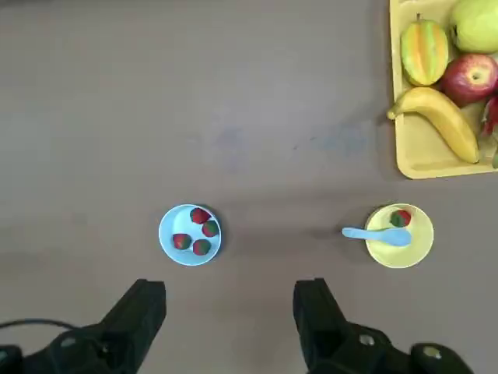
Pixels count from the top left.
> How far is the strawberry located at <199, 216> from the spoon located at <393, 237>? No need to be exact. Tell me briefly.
Around 36 cm.
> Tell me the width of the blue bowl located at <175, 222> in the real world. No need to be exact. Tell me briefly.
Just about 12 cm.
